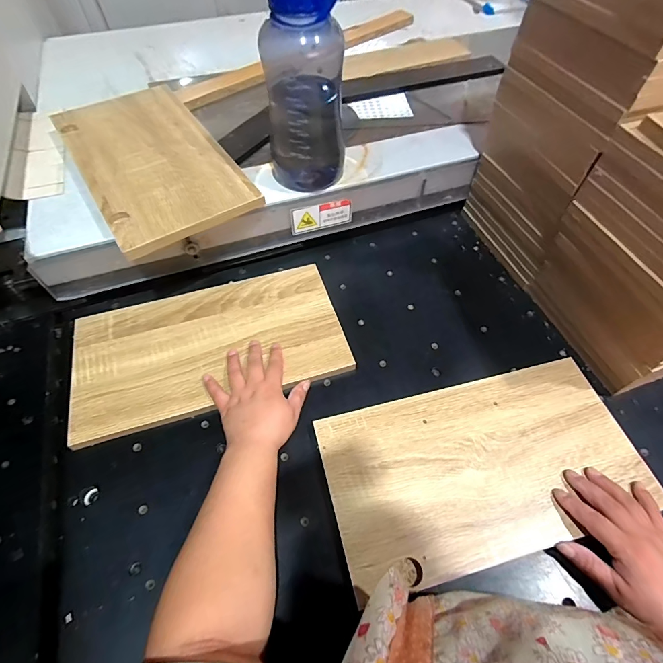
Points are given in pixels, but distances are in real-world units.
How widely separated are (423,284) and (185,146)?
1.389 ft

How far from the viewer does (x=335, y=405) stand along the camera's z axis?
0.488 metres

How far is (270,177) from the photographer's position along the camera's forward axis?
59.1cm

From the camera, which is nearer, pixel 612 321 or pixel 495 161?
pixel 612 321

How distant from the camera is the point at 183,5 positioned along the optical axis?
1.733 meters

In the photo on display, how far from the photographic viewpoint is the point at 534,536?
1.315 ft

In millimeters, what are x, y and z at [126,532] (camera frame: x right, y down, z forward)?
(-227, 223, 423)

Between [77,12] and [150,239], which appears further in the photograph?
[77,12]

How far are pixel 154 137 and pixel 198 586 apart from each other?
61.0 centimetres

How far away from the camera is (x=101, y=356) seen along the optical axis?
529mm

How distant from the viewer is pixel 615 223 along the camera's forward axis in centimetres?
43.1

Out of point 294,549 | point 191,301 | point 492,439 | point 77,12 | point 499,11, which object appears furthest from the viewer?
point 77,12

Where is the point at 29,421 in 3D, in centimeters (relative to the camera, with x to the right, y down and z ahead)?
(-39.0, 11.8, 49.9)

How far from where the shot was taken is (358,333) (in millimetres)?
563

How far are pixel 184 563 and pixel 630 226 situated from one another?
561 millimetres

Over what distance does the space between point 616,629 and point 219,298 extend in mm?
552

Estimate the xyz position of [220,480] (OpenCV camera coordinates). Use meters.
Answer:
(-0.113, 0.153, 0.391)

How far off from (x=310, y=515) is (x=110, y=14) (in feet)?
7.037

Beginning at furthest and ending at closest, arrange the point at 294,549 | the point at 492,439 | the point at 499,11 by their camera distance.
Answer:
the point at 499,11
the point at 492,439
the point at 294,549

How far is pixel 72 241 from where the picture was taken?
0.522 m

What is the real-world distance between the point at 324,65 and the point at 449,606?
579 millimetres

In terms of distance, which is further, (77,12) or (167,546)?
(77,12)

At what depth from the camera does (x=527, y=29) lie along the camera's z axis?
469 mm
